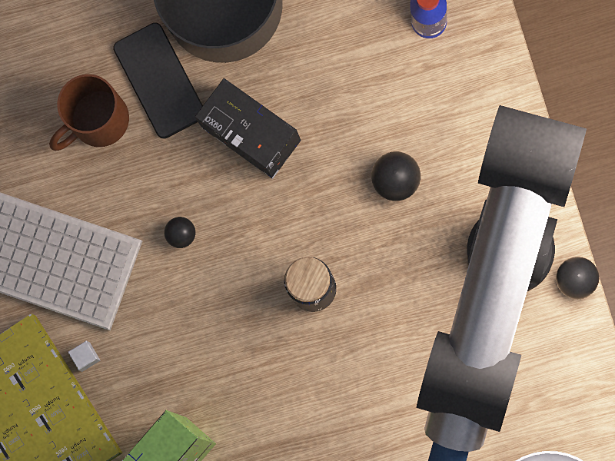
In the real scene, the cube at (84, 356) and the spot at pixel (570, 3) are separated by one hundred twenty-six centimetres, point to point.
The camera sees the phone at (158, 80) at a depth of two hundred seventy-two centimetres.
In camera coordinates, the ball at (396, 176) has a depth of two hundred sixty-two centimetres.
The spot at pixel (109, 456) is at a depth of two hundred sixty-three centimetres.
